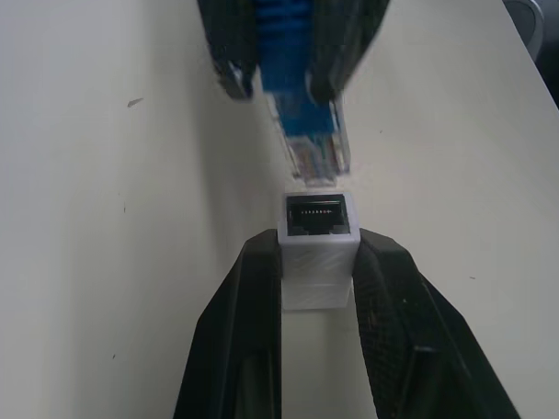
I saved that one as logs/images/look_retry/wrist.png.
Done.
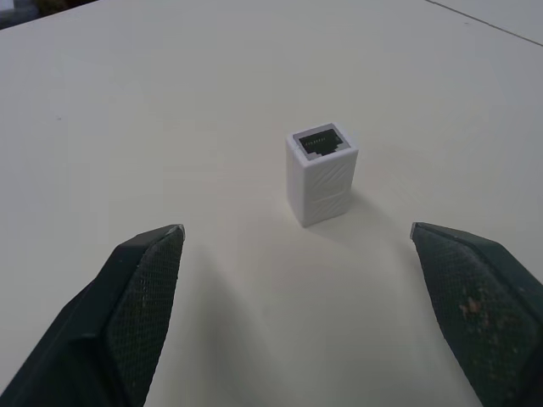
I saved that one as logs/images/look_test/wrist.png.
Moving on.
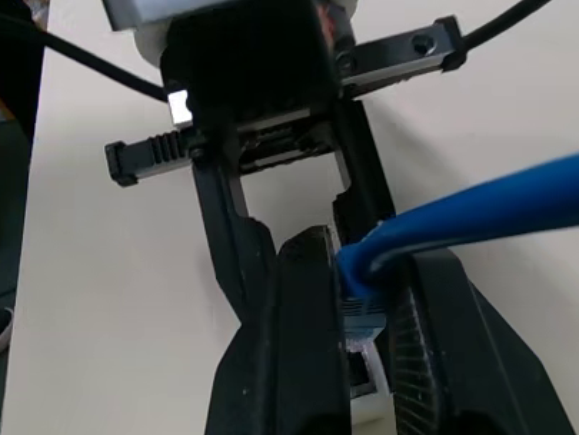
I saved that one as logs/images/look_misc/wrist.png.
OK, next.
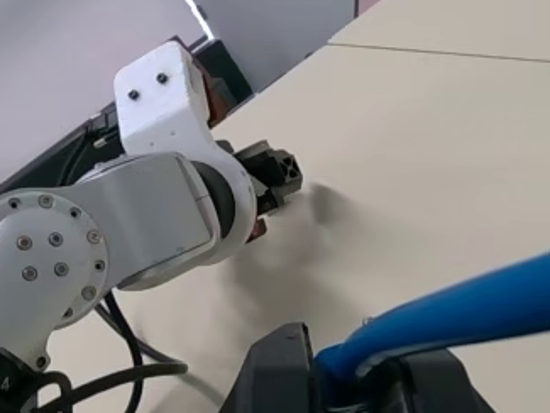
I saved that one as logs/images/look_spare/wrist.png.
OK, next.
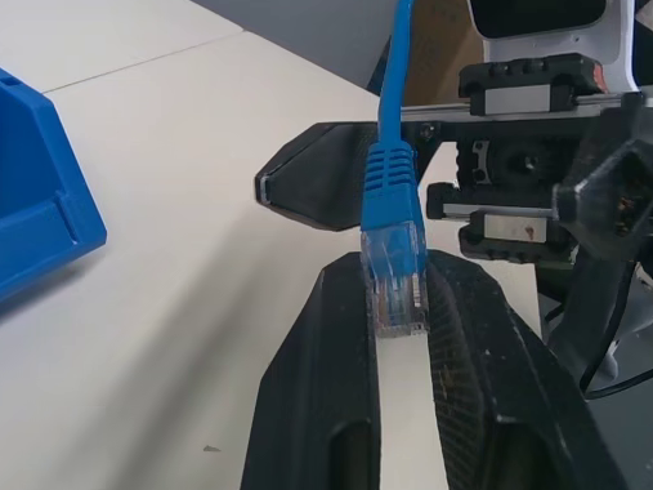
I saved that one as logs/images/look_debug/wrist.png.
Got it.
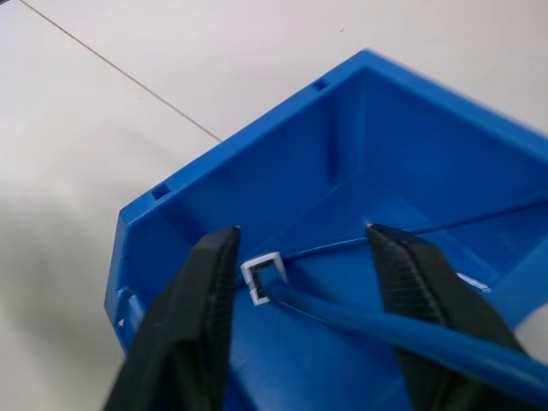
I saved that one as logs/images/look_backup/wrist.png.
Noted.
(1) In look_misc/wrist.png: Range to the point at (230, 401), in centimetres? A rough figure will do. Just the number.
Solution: 6
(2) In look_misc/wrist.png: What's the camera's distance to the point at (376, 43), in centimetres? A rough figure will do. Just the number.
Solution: 13
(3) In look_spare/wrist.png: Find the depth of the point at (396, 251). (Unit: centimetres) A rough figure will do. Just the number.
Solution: 34
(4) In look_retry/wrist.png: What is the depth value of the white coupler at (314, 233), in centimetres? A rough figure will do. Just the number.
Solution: 9
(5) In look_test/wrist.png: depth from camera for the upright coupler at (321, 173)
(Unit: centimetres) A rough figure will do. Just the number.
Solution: 10
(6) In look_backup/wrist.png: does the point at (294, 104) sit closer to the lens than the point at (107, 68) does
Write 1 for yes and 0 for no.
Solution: 1
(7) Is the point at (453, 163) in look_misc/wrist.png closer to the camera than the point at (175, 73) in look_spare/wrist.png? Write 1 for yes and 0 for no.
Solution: 1
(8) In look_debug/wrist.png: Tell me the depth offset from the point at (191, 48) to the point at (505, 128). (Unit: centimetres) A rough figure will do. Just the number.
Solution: -36
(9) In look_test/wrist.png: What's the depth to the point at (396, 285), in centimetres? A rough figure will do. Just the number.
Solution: 11
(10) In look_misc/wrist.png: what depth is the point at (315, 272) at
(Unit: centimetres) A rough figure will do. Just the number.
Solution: 8
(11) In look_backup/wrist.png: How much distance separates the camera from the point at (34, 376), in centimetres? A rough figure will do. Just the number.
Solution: 20
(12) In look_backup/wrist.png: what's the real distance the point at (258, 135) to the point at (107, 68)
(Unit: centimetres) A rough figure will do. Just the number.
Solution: 29
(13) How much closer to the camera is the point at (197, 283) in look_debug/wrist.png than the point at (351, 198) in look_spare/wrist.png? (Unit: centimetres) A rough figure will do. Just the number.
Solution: 13
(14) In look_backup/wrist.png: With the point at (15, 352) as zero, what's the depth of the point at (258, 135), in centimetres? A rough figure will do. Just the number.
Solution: -5
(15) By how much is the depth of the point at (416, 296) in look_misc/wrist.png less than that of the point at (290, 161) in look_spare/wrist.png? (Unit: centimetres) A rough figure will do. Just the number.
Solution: 35
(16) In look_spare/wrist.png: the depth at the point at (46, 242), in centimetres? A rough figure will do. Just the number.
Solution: 26
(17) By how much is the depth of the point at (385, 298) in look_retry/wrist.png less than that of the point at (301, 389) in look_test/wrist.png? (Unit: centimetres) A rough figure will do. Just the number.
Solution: 2
